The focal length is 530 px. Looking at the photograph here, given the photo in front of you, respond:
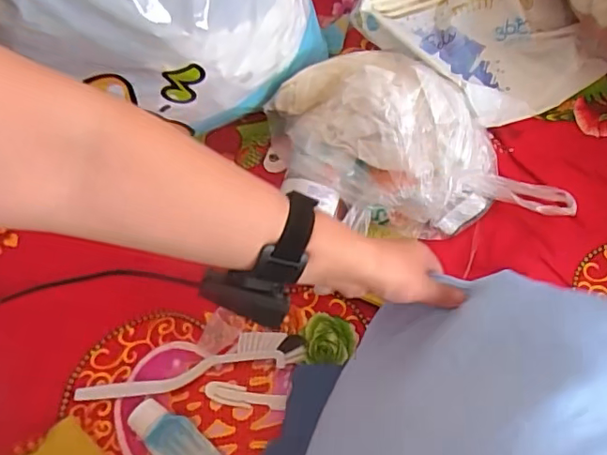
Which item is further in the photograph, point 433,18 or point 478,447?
point 433,18

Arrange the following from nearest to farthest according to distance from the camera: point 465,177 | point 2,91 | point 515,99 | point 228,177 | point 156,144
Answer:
point 2,91 < point 156,144 < point 228,177 < point 465,177 < point 515,99

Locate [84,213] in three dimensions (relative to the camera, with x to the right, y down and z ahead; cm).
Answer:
(-12.2, -0.9, 32.9)

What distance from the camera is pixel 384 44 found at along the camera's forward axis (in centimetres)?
68.3

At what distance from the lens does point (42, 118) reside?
29.5cm

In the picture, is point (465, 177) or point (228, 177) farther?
point (465, 177)

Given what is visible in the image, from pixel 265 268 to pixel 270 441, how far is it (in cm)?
25.2

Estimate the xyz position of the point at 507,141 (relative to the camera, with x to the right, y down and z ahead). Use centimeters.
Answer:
(27.0, -11.5, 66.3)

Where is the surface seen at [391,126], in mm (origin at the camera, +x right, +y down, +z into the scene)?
(101, -115, 588)

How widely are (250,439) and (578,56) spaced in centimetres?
63.9

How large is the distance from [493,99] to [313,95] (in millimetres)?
228

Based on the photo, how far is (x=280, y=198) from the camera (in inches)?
15.32

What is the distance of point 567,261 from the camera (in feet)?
1.905

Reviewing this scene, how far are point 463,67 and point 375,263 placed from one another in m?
0.392

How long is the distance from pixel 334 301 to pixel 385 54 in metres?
0.309

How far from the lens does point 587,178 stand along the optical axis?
607 millimetres

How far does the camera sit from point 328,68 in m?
0.629

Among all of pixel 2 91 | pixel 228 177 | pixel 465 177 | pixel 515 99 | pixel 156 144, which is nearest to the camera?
pixel 2 91

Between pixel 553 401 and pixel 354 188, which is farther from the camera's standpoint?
pixel 354 188

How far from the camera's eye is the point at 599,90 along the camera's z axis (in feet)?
2.148

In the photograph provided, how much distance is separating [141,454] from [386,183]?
1.264ft

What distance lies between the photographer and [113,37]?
0.533m

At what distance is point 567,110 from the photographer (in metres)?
0.661
